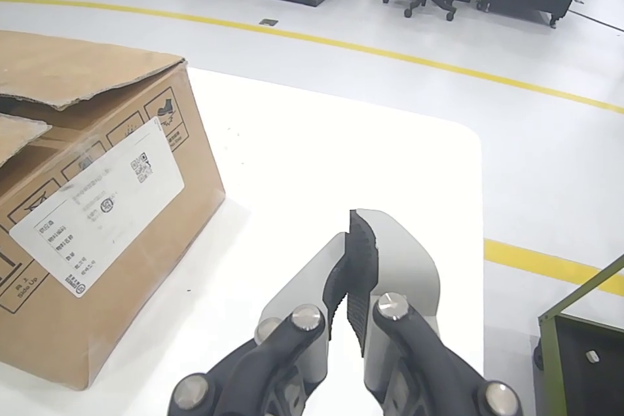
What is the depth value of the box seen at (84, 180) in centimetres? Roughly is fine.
20 centimeters.

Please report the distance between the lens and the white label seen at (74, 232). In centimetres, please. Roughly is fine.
20 centimeters, roughly.

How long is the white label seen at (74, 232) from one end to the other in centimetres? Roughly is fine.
It comes to about 12 centimeters.

